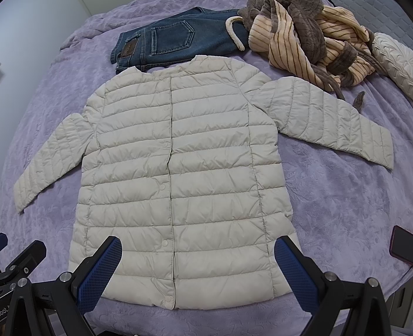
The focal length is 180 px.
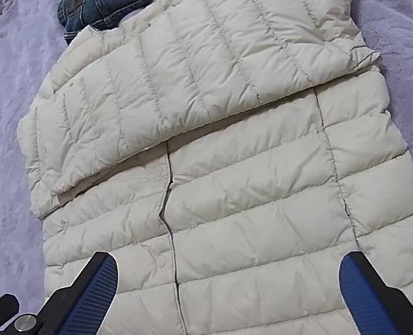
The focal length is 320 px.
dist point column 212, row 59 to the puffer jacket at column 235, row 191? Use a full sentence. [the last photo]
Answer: distance from point column 212, row 59 to the puffer jacket at column 235, row 191 is roughly 11.1 cm
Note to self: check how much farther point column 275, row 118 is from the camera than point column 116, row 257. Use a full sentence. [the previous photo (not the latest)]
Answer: The additional distance from the camera to point column 275, row 118, beyond point column 116, row 257, is 22.9 cm.
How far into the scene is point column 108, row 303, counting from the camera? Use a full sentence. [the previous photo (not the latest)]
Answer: Point column 108, row 303 appears at a camera distance of 21.9 cm.
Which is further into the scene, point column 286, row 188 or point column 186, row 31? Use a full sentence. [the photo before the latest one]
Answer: When point column 286, row 188 and point column 186, row 31 are compared by camera distance, the farther is point column 186, row 31.
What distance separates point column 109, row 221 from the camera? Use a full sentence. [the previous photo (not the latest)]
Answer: The camera sees point column 109, row 221 at a depth of 27.0 cm.
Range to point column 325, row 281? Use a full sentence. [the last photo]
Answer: The camera is separated from point column 325, row 281 by 18.2 cm.
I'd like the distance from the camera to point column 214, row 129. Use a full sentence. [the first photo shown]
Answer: The distance between the camera and point column 214, row 129 comes out to 32.3 cm.
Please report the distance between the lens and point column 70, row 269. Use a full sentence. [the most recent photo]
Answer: Looking through the camera, point column 70, row 269 is about 30.7 cm away.
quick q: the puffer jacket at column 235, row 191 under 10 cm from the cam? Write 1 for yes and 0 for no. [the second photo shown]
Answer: 0
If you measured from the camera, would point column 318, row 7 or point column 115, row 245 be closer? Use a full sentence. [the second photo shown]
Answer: Of point column 115, row 245 and point column 318, row 7, the one nearer the lens is point column 318, row 7.
